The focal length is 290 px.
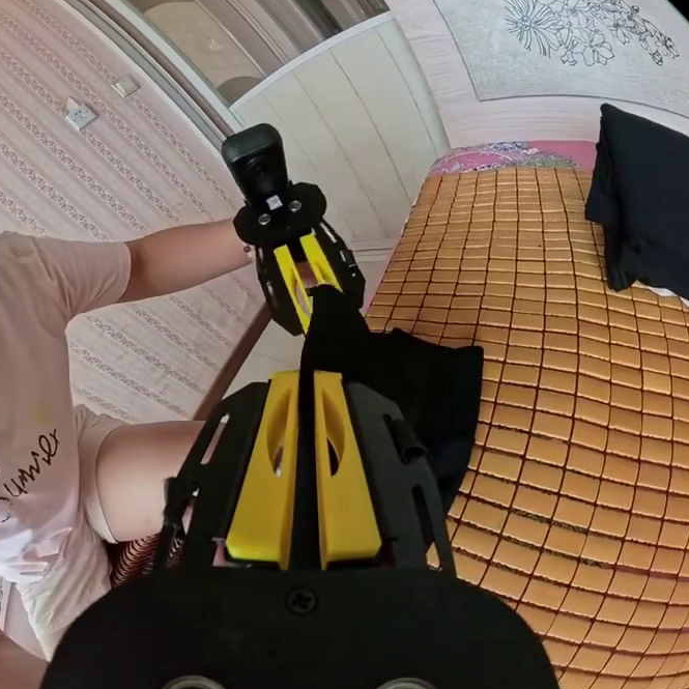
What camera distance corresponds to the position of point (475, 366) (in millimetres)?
310

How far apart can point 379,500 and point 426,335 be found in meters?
0.322

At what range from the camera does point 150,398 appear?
0.938 m

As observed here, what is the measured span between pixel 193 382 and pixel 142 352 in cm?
25.8

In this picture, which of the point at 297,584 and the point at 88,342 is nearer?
the point at 297,584

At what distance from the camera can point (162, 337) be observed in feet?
3.076

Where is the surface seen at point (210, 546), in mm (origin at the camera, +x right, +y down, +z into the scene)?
(-28, 45, 50)

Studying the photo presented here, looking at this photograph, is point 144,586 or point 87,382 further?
point 87,382

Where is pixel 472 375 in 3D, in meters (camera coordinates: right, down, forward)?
(0.142, 0.032, 0.305)

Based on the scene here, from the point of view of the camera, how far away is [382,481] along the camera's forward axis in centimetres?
7.2

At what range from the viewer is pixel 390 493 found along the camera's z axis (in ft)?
0.225

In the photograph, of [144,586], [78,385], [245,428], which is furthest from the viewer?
[78,385]

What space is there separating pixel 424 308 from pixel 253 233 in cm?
25.9

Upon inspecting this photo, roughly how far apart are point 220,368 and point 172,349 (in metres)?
0.247

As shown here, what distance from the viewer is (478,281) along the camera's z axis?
0.385 m

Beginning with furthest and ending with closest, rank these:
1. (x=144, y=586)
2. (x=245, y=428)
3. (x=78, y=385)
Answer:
(x=78, y=385), (x=245, y=428), (x=144, y=586)

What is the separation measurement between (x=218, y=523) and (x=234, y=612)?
0.93 inches

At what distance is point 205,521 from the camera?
55 millimetres

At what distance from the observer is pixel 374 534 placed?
2.32 inches

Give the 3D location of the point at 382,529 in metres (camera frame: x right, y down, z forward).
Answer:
(0.010, 0.043, 0.060)

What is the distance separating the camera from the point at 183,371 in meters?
1.035

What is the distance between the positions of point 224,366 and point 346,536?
1246 mm
